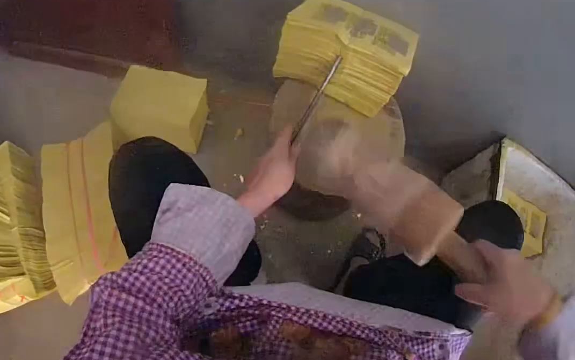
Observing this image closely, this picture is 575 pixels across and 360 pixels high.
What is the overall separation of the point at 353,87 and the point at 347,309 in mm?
374

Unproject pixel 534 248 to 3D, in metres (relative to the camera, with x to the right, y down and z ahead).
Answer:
(0.737, 0.193, 0.761)

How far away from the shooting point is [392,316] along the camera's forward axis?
16.40 inches

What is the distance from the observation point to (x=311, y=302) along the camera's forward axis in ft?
1.37

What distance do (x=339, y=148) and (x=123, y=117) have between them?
1.864 ft

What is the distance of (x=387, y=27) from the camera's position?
1.721ft

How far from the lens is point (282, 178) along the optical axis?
462mm

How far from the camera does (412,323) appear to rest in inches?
16.30

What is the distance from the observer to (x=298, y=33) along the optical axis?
0.50 m

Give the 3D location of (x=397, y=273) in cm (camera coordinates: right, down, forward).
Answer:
(25.0, 20.8, 69.9)

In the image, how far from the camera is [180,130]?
2.369 ft

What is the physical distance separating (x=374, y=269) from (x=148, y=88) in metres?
0.68

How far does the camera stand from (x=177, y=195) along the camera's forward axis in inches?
15.04

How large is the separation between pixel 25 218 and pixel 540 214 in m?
1.47

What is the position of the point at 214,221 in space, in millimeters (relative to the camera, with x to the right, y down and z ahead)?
(-85, 48, 376)

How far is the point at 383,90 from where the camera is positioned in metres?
0.55

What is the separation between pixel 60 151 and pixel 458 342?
0.95 meters
